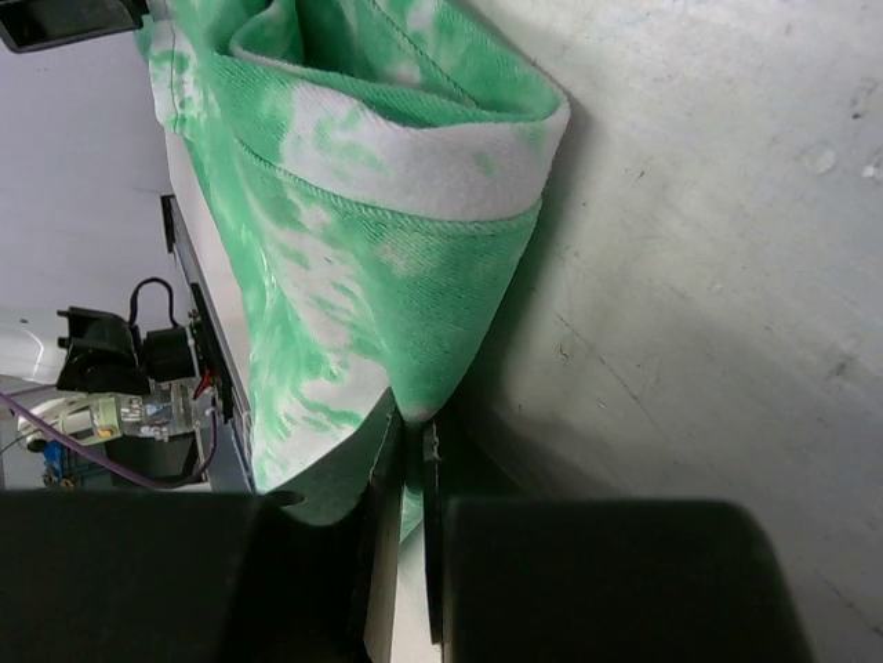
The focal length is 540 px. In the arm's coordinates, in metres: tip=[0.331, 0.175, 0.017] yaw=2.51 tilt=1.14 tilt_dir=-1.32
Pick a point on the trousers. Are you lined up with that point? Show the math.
Trousers: pixel (400, 263)
Going straight down, the gripper lands at: (419, 396)
Offset right in the image ~ 0.040 m (measured in the arm's xy plane; from this camera angle, the point appears left of the landing spot)
Offset up in the image ~ 0.043 m
Image right, in the arm's axes = (cos(yaw), sin(yaw)) = (cos(2.51), sin(2.51)) = (-0.807, 0.590)
Image up, in the arm's axes = (-sin(yaw), cos(yaw)) = (-0.590, -0.807)
Move = offset right * image right + offset up * image up = 0.040 * (-0.807, 0.590) + 0.043 * (-0.590, -0.807) = (-0.058, -0.011) m
New position = tip + move = (0.331, 0.175) + (-0.058, -0.011) = (0.273, 0.164) m
Distance to move = sqrt((-0.058)**2 + (-0.011)**2) = 0.059 m
Lined up (within 0.02 m)? 0.059 >= 0.02, so no
